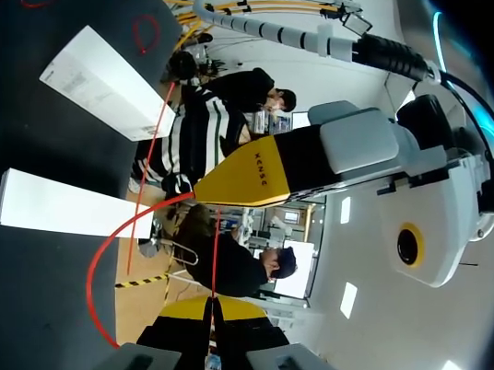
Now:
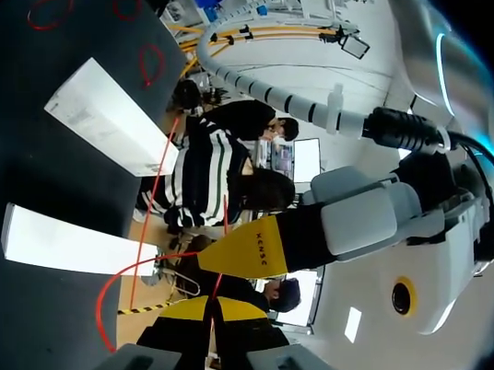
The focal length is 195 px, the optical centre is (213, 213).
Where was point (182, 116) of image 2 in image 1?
[178, 86]
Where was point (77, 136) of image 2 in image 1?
[72, 103]
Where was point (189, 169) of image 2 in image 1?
[186, 135]
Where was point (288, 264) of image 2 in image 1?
[290, 184]
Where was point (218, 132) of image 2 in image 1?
[215, 100]
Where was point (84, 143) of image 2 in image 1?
[79, 109]
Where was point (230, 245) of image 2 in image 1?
[228, 169]
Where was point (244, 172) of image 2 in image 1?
[241, 140]
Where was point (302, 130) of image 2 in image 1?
[299, 102]
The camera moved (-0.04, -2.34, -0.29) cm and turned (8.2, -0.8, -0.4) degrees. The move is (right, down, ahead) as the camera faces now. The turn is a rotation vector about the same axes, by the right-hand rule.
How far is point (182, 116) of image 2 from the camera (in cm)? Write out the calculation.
Same point in image 1: (178, 86)
Lens distortion: too large to triangulate
Estimated depth ≈ 190.1 cm
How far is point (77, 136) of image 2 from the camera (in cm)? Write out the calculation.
Same point in image 1: (72, 103)
Lens distortion: too large to triangulate
Estimated depth ≈ 27.6 cm
